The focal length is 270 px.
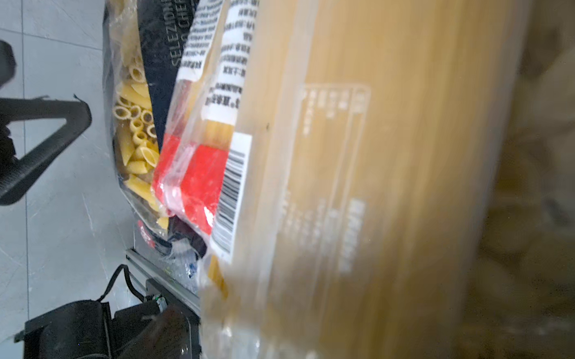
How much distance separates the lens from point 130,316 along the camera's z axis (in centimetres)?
35.5

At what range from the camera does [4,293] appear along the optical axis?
0.50m

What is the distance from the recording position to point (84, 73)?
23.06 inches

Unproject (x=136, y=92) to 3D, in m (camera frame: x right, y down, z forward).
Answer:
(-0.102, -0.055, 0.177)

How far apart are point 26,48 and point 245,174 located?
730mm

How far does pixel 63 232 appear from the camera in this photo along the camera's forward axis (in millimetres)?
557

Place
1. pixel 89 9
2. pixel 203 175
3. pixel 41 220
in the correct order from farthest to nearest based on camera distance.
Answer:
pixel 89 9
pixel 41 220
pixel 203 175

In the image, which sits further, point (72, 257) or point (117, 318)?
point (72, 257)

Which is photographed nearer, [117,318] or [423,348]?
[423,348]

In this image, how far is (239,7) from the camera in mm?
99

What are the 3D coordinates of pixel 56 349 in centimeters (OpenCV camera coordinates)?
(-24.0, 16.4, 28.3)

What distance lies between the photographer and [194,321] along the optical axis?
0.32 meters

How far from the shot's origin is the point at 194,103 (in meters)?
0.12

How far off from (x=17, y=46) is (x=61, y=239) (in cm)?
37.7

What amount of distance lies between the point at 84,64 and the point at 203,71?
0.65 metres

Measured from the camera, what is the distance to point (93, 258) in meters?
0.59

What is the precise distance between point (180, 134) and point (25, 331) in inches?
13.31

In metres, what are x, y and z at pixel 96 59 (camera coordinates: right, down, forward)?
(-0.441, -0.261, 0.601)

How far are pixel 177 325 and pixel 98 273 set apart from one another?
0.66 meters

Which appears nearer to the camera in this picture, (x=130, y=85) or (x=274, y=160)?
(x=274, y=160)

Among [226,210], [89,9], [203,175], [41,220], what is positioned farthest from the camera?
[89,9]

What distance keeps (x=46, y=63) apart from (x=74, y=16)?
0.12 m

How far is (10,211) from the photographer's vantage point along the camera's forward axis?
1.653 ft
